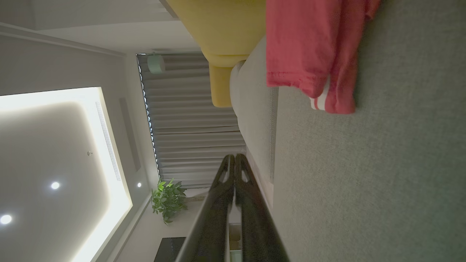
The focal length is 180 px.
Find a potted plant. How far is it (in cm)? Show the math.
Position in the image: (169, 197)
Endpoints: (152, 203), (184, 200)
Size in pixels = sqrt((184 - 152)^2 + (203 - 200)^2) = 32 px
Physical size: about 61.0 cm
Distance from the camera = focal length * physical size / size in pixels = 180 * 61.0 / 32 = 343.1 cm
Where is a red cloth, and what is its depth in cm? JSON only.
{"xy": [314, 26], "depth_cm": 13.5}
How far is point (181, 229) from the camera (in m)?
3.142
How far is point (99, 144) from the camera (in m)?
2.642
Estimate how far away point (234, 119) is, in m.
3.779
